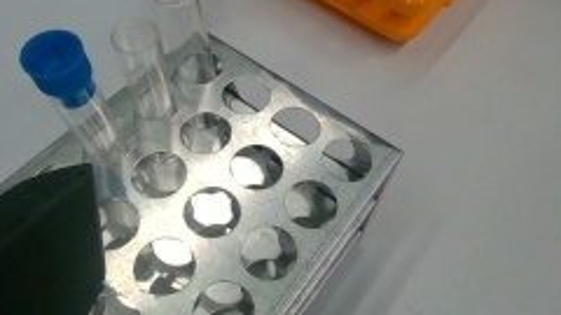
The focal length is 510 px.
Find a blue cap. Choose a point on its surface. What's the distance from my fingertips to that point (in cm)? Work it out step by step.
Where the fingertips would meet: at (347, 176), depth: about 11.2 cm
Blue cap: at (54, 61), depth: about 13.4 cm
Ahead = object depth - fingertip depth = 13.4 - 11.2 = 2.2 cm
Right of the fingertips: about -7.6 cm
Down from the fingertips: about -2.9 cm
Distance = sqrt(ahead^2 + right^2 + down^2) = sqrt(2.2^2 + (-7.6)^2 + (-2.9)^2) = 8.4 cm
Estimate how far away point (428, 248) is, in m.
0.251
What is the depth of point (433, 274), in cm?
24.4
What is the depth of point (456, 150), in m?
0.286
